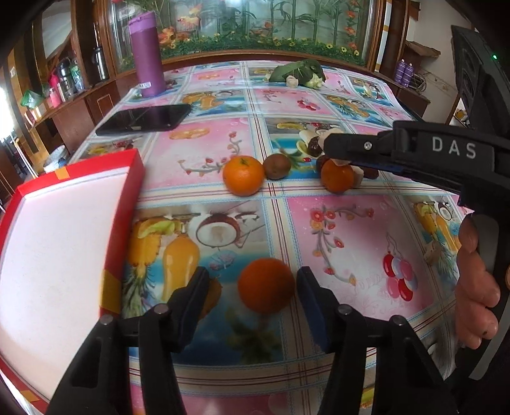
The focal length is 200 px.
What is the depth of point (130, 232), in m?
0.146
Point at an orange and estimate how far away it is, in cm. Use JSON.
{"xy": [266, 284], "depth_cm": 10.5}
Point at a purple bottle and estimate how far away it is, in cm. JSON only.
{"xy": [149, 77], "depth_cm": 30.5}
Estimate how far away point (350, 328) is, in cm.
6.2
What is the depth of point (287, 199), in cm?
16.9
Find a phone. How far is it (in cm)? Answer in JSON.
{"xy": [165, 117], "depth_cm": 24.6}
